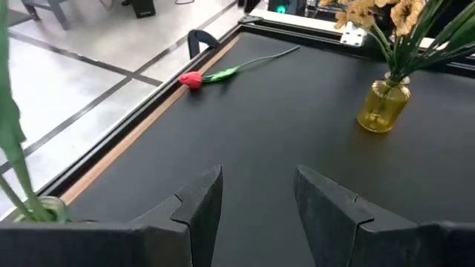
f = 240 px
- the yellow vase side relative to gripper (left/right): Right
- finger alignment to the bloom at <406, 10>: Right: 5.6 inches; up: 3.5 inches
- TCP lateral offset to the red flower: Left: 4.4 inches
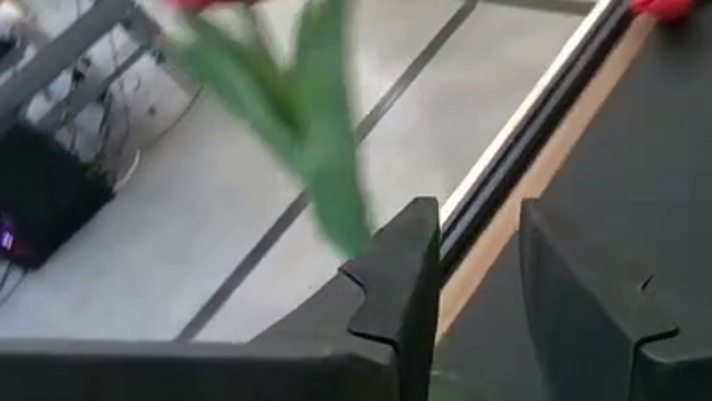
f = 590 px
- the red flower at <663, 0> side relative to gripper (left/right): Right
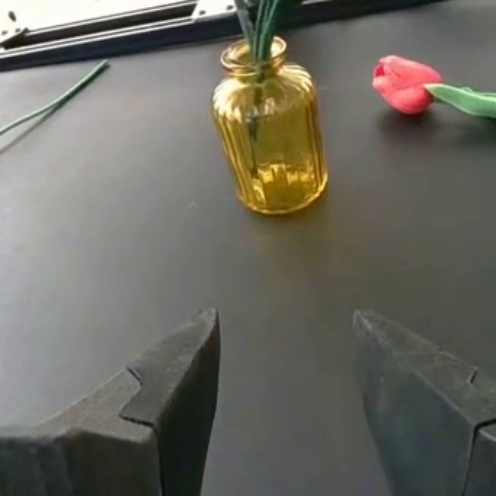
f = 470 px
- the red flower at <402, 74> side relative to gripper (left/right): Right
